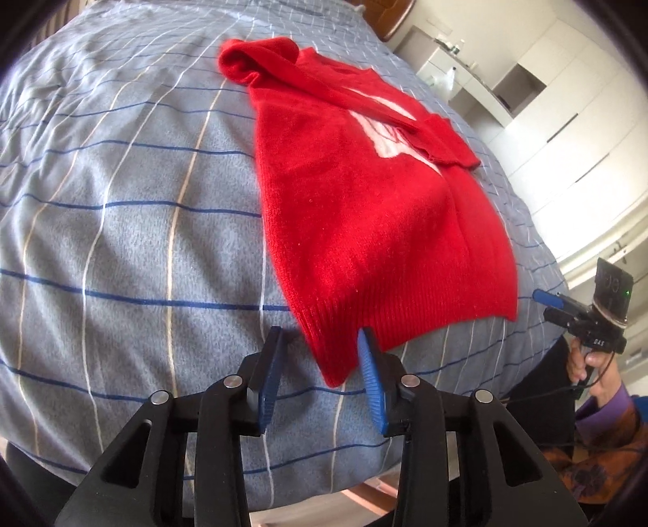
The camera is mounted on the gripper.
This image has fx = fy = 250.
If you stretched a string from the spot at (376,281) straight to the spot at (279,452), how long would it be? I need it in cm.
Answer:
12.3 cm or so.
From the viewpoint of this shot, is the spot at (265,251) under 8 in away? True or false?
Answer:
true
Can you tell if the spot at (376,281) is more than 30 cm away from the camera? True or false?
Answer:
false
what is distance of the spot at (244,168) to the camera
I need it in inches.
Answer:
The depth is 5.8 in.
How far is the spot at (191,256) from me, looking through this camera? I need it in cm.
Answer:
Approximately 11.3 cm.
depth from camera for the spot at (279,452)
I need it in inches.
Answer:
4.8 in, roughly.
